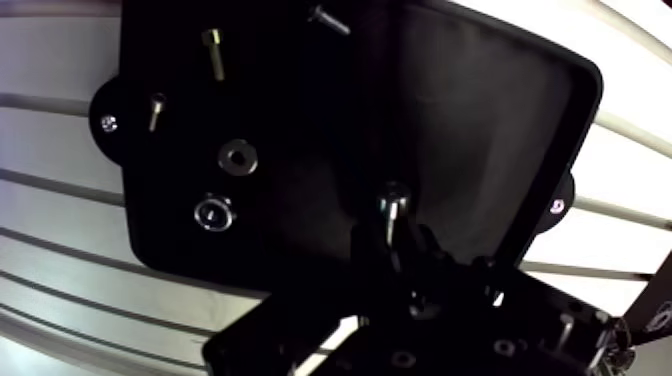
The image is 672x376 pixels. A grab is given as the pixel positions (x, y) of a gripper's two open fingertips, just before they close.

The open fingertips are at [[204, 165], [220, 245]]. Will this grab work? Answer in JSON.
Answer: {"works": true}

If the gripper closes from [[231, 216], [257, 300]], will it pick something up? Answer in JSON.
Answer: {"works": false, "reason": "finger_hits_object"}

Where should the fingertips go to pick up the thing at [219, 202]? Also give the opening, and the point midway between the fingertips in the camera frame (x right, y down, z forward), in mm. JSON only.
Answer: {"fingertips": [[177, 193], [256, 222]], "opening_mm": 40, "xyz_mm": [-49, 8, 174]}

